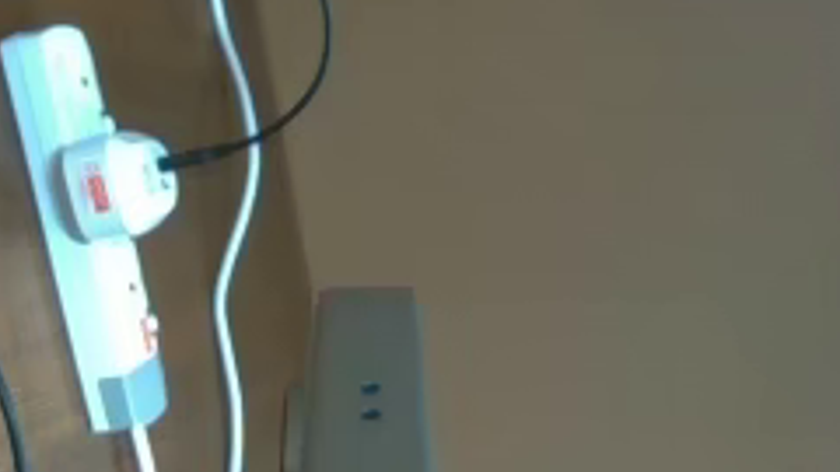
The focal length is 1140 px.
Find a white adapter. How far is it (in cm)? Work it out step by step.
Position in the image: (92, 166)
Endpoints: (65, 27), (157, 414)
Span in pixels = sqrt((157 - 65)**2 + (414 - 27)**2) = 398 px
Physical span ~ 20.4 cm
Distance = focal length * physical span / span in pixels = 1140 * 20.4 / 398 = 58.4 cm
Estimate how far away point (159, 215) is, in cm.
56.7
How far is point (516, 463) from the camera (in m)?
0.971
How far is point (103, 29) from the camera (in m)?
0.654
